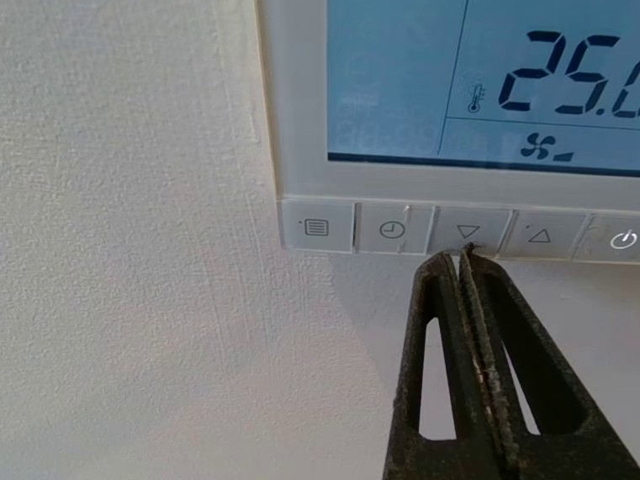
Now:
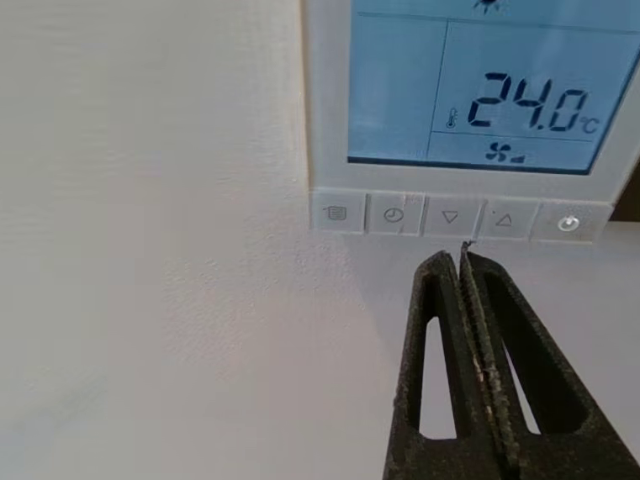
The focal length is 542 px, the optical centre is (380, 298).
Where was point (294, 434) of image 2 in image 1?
[275, 467]
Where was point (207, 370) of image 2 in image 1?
[168, 403]
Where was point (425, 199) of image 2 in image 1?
[435, 210]
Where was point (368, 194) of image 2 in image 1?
[358, 203]
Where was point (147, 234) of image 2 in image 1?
[77, 249]
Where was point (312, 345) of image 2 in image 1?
[292, 375]
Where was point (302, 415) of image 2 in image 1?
[283, 449]
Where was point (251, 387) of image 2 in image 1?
[222, 421]
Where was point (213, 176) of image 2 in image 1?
[154, 177]
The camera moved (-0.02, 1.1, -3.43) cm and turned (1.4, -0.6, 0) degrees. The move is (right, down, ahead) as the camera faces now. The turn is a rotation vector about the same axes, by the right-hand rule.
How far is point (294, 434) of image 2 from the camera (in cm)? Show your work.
Same point in image 1: (275, 467)
Lens distortion: small
Without the rotation = (275, 467) rotated by (-1.4, 0.6, 0) degrees = (280, 481)
Parallax in y = 481 - 434 = 47 px
Pixels from centre = 481 - 298 = 183 px
Depth = (focal length × move down - pixels from centre × move ahead) / parallax = (542 × 1.1 - 183 × (-3.43)) / 47 = (596.2 - (-627.69)) / 47 = 1223.89 / 47 = 26.0 cm
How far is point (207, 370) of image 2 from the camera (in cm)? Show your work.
Same point in image 1: (168, 403)
Lens distortion: small
Without the rotation = (168, 403) rotated by (-1.4, 0.6, 0) degrees = (173, 416)
Parallax in y = 416 - 370 = 46 px
Pixels from centre = 416 - 298 = 118 px
Depth = (focal length × move down - pixels from centre × move ahead) / parallax = (542 × 1.1 - 118 × (-3.43)) / 46 = (596.2 - (-404.74)) / 46 = 1000.94 / 46 = 21.8 cm
